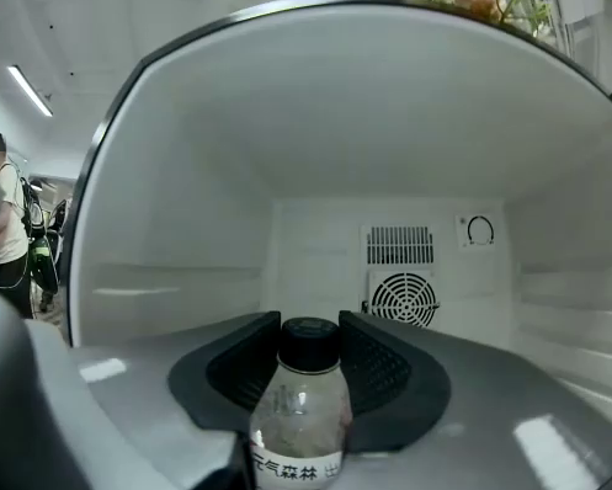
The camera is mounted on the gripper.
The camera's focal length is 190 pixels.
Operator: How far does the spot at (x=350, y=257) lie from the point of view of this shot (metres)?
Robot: I'd say 0.233 m.
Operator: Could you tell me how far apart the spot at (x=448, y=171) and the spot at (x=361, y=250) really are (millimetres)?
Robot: That's roughly 144 mm.
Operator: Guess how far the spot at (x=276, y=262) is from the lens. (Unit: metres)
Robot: It's 0.248 m away.
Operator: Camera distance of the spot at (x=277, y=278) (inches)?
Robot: 9.7 in, roughly.
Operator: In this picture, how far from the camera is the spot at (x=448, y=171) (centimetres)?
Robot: Roughly 17.2 cm.
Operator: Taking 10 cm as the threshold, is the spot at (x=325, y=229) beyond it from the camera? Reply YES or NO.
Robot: YES.
